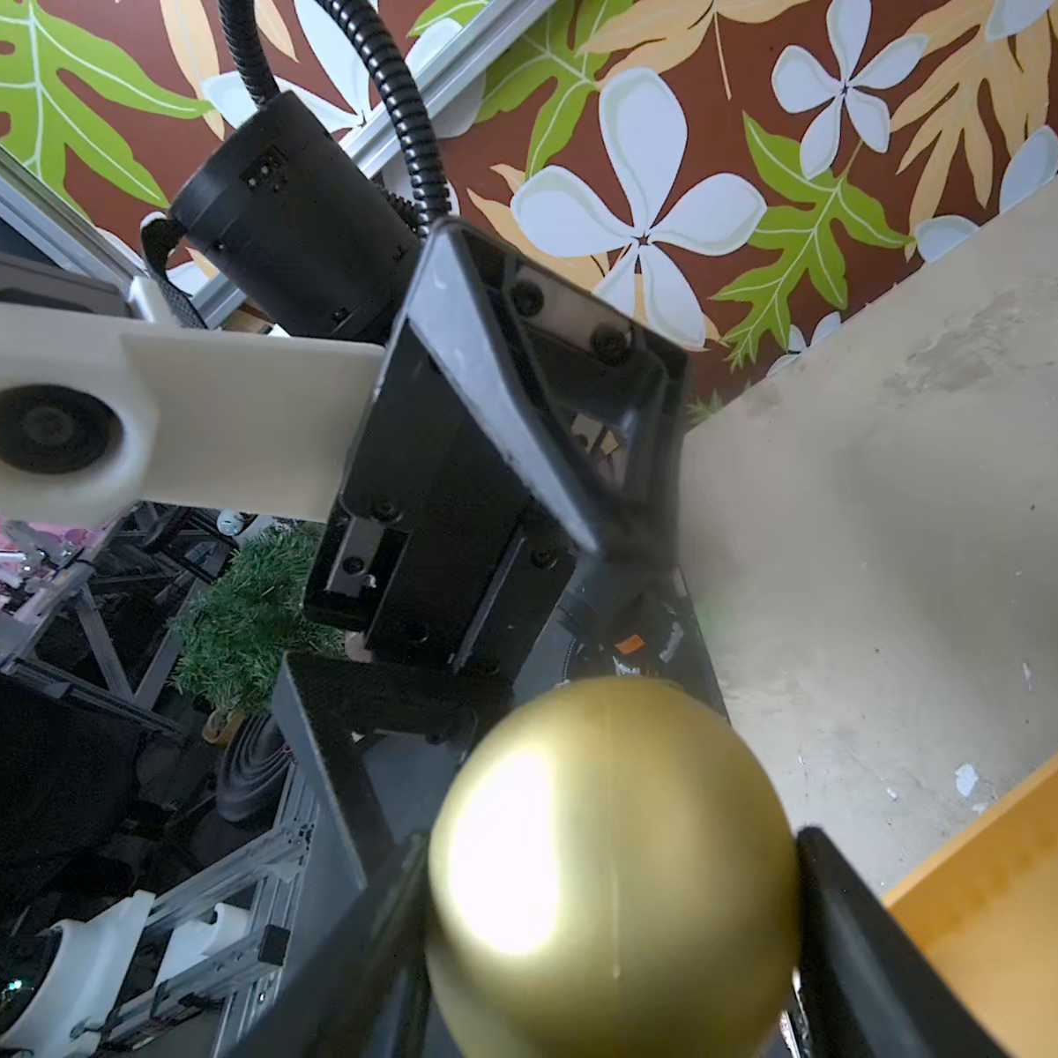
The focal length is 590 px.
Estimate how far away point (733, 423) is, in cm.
67.5
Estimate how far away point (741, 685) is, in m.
0.476
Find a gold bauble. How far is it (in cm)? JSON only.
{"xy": [615, 883], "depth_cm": 7.1}
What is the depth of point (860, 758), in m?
0.393
